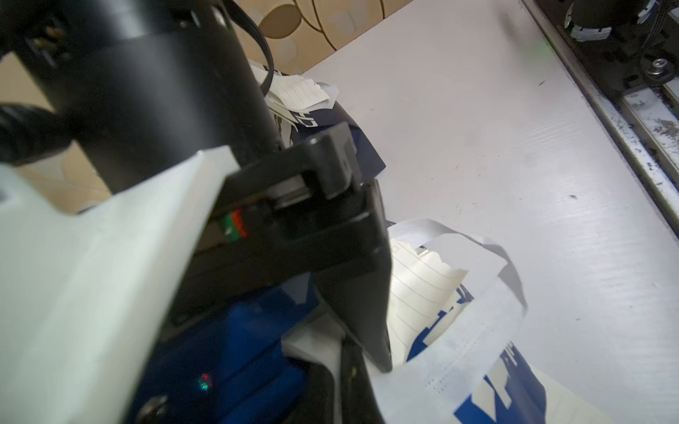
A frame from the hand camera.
**Question:** Which is the more faraway one, the point at x=570, y=401 or the point at x=376, y=386?
[A] the point at x=570, y=401
[B] the point at x=376, y=386
**Answer:** A

**Question:** Camera distance of the point at x=577, y=283?
[A] 40.4 cm
[B] 12.7 cm
[C] 22.6 cm
**Answer:** C

**Question:** Estimate how far the point at x=393, y=41 lies from the point at x=376, y=386 in the physical scene.
[A] 104.2 cm
[B] 52.4 cm
[C] 26.4 cm
[D] 13.3 cm
**Answer:** B

**Question:** How far is the point at x=535, y=123 from where the picture was taken?
[A] 50.7 cm
[B] 9.1 cm
[C] 16.1 cm
[D] 28.6 cm
**Answer:** D

**Question:** How far away from the viewer does the point at x=393, y=41 sit?
[A] 45.3 cm
[B] 25.0 cm
**Answer:** A

**Question:** How far does the point at x=436, y=118 lie from the point of view of this shot?
[A] 51.9 cm
[B] 35.5 cm
**Answer:** B

